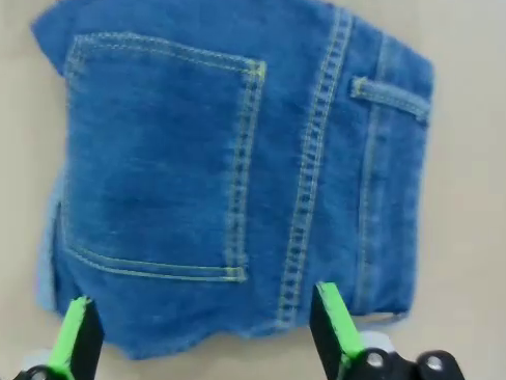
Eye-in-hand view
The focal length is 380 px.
Drag the back pocket horizontally toward the nearest side edge of the frame. Which of its sides is at the front, left or right?
Answer:
left
Would the left arm have the shorter reach to the back pocket, if arms stood at the photo's left and right edges?
Answer:
yes
